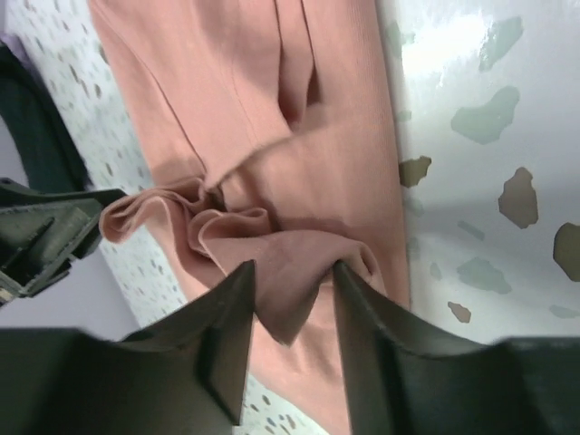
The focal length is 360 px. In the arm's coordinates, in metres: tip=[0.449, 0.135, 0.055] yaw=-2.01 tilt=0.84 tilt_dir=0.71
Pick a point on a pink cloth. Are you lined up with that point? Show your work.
Pink cloth: at (256, 99)
Spot straight below the gripper: (293, 266)
Offset right in the image ~ -0.027 m
Offset up in the image ~ 0.062 m
Image right, in the arm's axes = (cos(yaw), sin(yaw)) = (cos(-2.01), sin(-2.01)) = (-0.425, -0.905)
Image up, in the arm's axes = (-sin(yaw), cos(yaw)) = (0.905, -0.425)
Move = offset right * image right + offset up * image up = -0.027 * (-0.425, -0.905) + 0.062 * (0.905, -0.425) = (0.068, -0.002) m
Goal = tip + move = (0.449, 0.135) + (0.068, -0.002) = (0.517, 0.133) m
Length of the move = sqrt(0.068**2 + (-0.002)**2) = 0.068 m
Lined up (within 0.02 m)? 0.068 >= 0.02, so no
